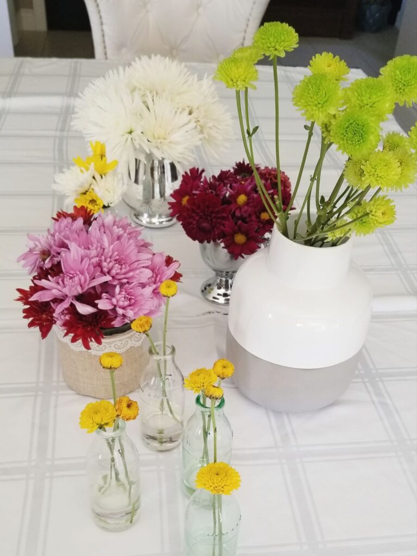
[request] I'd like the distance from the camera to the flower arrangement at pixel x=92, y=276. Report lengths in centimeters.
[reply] ~113.8 cm
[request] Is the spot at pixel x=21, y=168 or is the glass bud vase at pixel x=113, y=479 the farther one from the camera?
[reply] the spot at pixel x=21, y=168
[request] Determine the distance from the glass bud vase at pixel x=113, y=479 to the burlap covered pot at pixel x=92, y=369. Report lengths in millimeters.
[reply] ~182 mm
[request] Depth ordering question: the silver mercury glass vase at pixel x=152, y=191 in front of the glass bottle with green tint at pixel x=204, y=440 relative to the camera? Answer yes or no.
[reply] no
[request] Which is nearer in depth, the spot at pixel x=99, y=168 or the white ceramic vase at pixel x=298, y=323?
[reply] the white ceramic vase at pixel x=298, y=323
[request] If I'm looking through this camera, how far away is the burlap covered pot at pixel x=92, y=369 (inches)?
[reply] ~47.7 in
